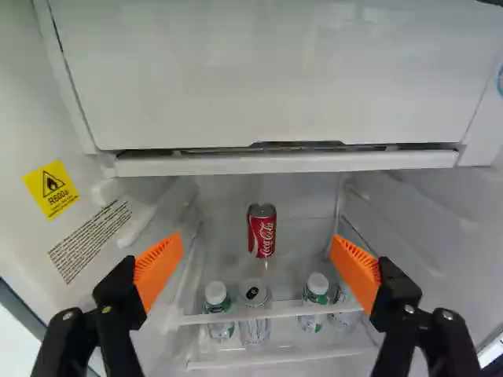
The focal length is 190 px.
the red can maximum length - 11 centimetres.
width across the round white lid at (317, 282) - 4 centimetres.
grip width for the red can - 5 centimetres.
